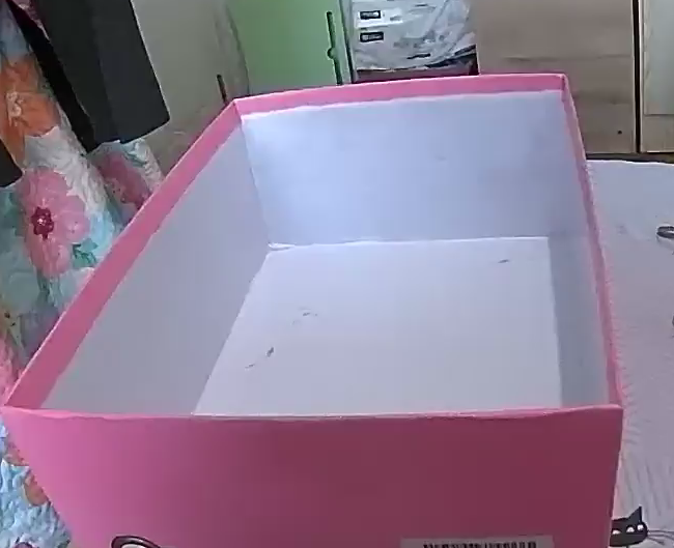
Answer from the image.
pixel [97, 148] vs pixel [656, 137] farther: pixel [656, 137]
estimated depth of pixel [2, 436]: 0.9 metres
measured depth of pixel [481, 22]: 2.1 metres
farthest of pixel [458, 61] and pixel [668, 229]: pixel [458, 61]
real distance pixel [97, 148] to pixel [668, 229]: 1.0 metres
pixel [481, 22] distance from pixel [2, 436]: 1.7 metres
